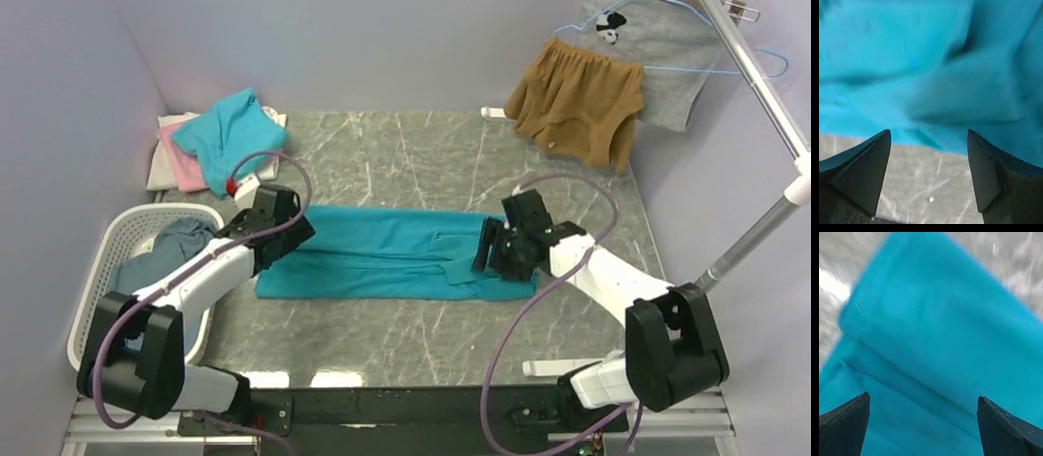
How far is the teal tee at pixel [968, 366] from my fingertips?
1. 0.178 metres 2. 0.087 metres
2.
